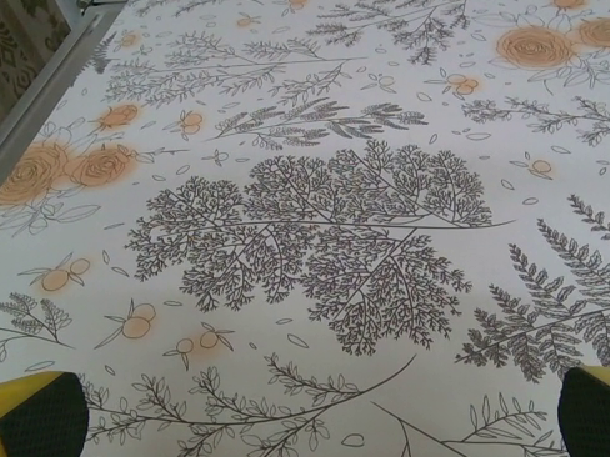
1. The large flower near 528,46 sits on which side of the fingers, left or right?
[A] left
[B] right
[B] right
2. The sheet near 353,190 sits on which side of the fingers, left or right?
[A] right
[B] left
[A] right
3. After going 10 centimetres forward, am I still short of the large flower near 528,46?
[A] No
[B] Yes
[B] Yes
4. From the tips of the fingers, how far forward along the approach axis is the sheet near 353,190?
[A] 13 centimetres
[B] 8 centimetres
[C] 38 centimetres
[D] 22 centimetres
[A] 13 centimetres
